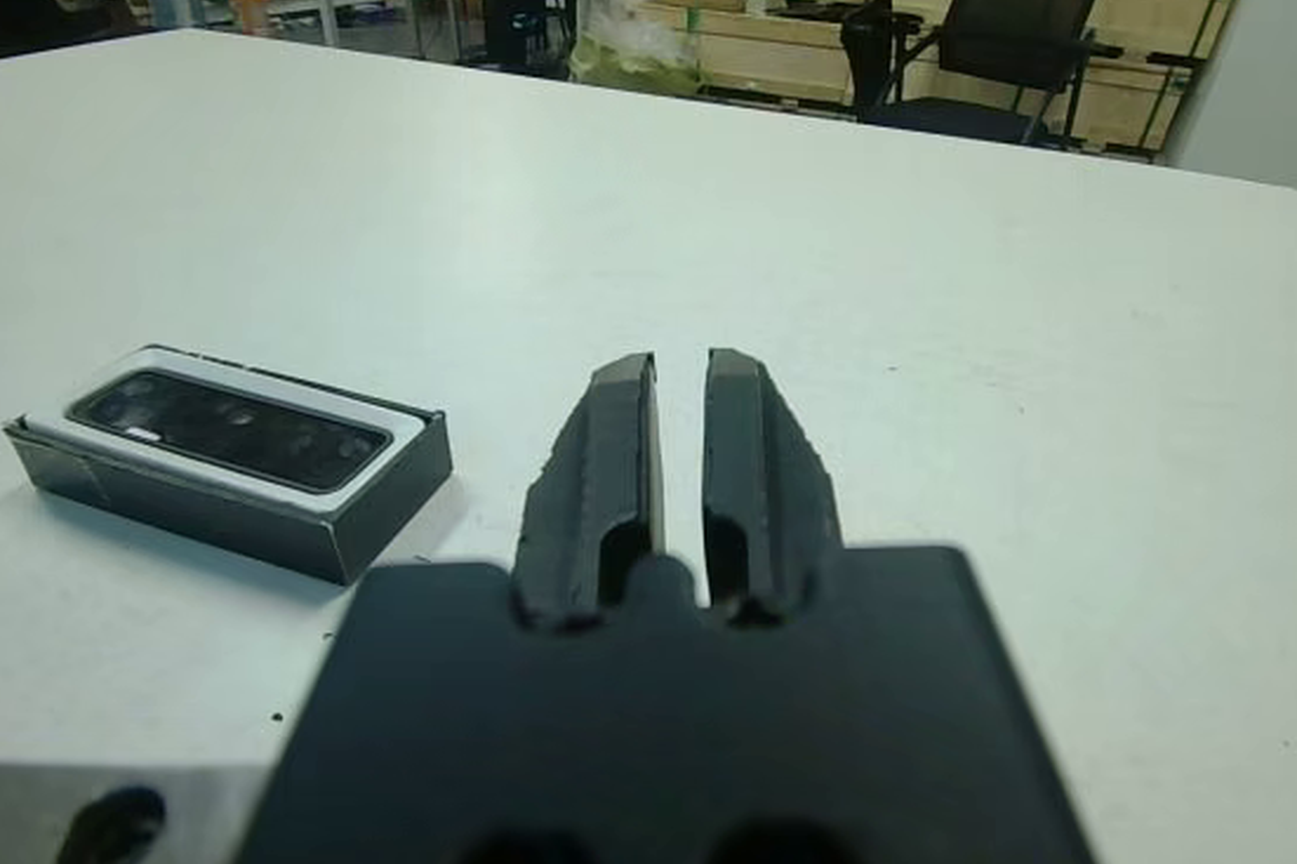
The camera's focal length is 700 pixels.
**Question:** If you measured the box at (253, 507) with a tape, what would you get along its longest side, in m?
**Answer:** 0.106 metres

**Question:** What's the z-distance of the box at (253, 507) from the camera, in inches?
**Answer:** 6.7 inches

